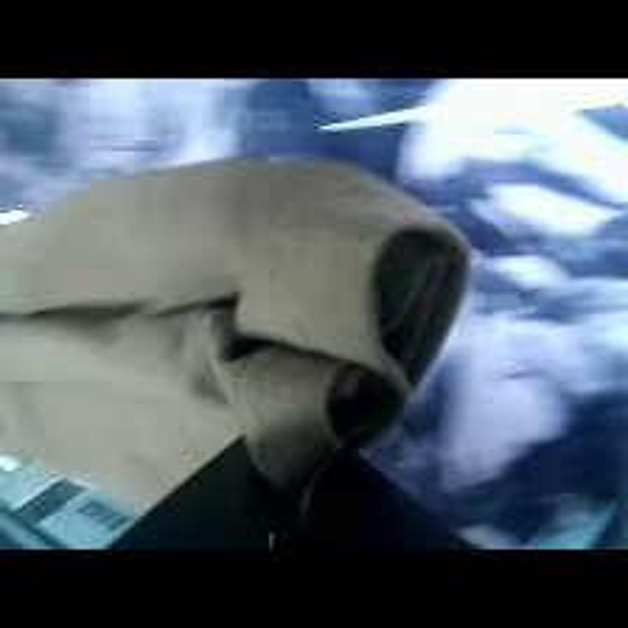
Estimate how far from the lens the spot at pixel (542,424) is. Report lengths in centimetres. Answer in JSON.
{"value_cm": 16.0}
Along the viewing direction, how far away is the spot at pixel (497,363)? Report lengths in centimetres. Answer in JSON.
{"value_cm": 16.0}
What's the 3D distance the spot at pixel (570,385) to the spot at pixel (503,158)? Report lengths in centimetres. Answer in JSON.
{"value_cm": 5.5}
Is the spot at pixel (332,152) at less than 10 cm from the camera? Answer in JSON.
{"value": false}
